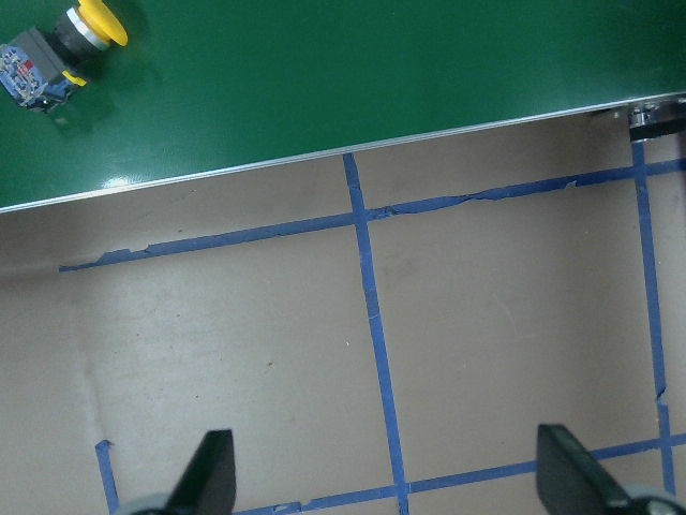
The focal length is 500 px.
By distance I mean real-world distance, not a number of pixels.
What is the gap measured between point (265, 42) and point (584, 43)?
21.5 cm

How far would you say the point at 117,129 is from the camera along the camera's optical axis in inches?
13.12

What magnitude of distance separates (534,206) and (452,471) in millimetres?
242

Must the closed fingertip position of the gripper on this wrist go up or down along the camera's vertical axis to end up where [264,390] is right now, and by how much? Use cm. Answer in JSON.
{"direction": "down", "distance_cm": 5.6}

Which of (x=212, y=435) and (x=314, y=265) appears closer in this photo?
(x=212, y=435)

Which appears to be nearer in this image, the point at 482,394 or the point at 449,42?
the point at 449,42

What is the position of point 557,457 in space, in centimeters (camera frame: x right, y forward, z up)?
(5.6, 13.0, -5.2)

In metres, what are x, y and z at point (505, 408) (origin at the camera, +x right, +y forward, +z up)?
(0.140, 0.437, -0.132)

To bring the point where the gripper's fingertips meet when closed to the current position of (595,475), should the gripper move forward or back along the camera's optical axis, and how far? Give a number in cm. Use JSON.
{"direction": "back", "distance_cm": 4.6}

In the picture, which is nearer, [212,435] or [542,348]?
[212,435]

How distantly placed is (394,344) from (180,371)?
184 millimetres

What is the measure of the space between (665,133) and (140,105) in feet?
1.23

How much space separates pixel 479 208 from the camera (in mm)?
419

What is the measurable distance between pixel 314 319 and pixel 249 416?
10.2 cm

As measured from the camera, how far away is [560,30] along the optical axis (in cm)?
33.4

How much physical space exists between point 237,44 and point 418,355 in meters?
0.28

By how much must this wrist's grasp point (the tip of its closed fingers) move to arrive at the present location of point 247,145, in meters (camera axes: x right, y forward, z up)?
(-0.078, 0.175, 0.133)

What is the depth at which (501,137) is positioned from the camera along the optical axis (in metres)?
0.41

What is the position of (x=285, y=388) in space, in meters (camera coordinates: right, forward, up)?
(-0.051, 0.429, -0.113)

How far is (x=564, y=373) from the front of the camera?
0.44 meters

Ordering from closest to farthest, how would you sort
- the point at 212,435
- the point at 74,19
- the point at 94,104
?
the point at 212,435
the point at 74,19
the point at 94,104

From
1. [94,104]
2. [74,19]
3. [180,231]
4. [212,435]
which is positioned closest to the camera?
[212,435]

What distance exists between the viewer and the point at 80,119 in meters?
0.33

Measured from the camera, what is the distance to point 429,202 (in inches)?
16.38

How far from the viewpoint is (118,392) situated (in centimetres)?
42.4

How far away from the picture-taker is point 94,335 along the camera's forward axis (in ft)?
1.37

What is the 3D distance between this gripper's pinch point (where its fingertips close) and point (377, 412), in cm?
28.5
